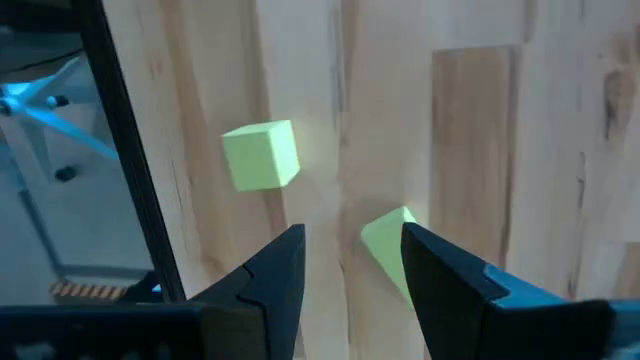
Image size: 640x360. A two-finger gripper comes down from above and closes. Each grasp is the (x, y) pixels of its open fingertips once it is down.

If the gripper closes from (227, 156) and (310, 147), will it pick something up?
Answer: Yes

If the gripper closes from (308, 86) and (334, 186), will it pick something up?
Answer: No

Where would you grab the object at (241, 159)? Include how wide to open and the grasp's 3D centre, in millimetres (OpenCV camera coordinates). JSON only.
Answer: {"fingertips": [[251, 193], [274, 100]], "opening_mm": 58, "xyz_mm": [-36, -18, 184]}

